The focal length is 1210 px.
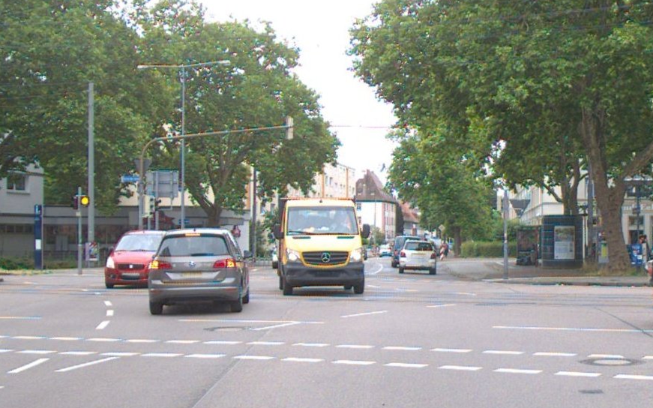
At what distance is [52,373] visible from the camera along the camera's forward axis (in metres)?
14.5

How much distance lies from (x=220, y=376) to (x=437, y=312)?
9837mm

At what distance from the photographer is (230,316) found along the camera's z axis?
2288 cm

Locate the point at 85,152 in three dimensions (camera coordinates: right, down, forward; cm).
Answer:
(-1275, -259, 6636)

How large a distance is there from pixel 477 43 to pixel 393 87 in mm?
3928

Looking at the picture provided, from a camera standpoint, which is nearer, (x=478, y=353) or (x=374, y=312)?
(x=478, y=353)

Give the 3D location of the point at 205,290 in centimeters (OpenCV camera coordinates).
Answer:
(-225, 155, 2291)

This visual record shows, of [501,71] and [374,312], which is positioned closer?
[374,312]

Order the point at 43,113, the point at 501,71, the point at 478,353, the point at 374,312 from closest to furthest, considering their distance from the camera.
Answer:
the point at 478,353
the point at 374,312
the point at 501,71
the point at 43,113

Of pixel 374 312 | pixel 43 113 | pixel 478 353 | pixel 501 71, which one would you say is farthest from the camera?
pixel 43 113

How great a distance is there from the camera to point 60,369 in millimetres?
14938

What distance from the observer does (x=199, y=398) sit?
1169cm

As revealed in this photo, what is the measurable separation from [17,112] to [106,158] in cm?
501

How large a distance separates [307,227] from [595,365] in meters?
16.8

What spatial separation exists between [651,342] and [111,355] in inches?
288

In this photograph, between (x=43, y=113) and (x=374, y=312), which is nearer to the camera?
(x=374, y=312)

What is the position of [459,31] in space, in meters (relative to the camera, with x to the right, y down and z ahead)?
(5.28, -6.52, 47.98)

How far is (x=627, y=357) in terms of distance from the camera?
14.5 m

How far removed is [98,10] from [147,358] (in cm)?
5914

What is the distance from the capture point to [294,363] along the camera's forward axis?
47.7ft

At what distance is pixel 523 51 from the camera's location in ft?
146

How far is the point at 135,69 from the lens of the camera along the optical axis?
232 ft

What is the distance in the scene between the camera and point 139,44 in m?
70.0
